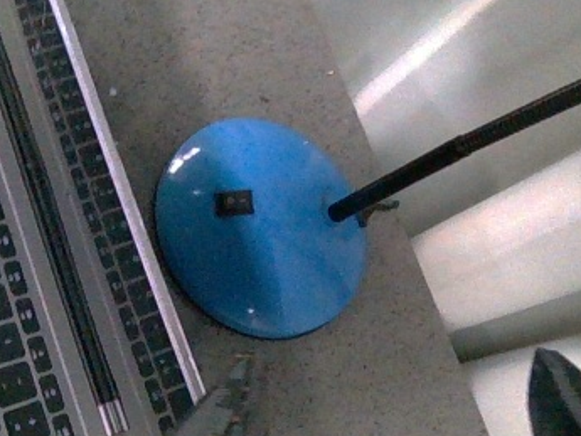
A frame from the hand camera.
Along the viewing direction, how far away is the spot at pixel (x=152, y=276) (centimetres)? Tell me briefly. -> 14.0 centimeters from the camera.
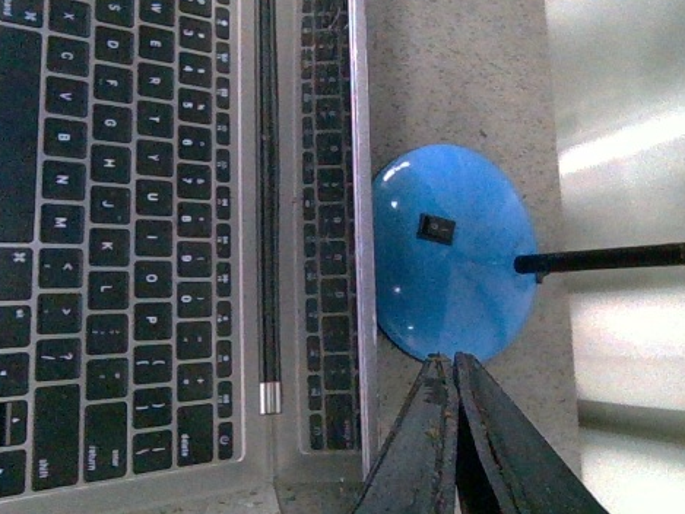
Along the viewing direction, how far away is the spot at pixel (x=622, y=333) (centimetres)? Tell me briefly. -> 38.5 centimeters from the camera.
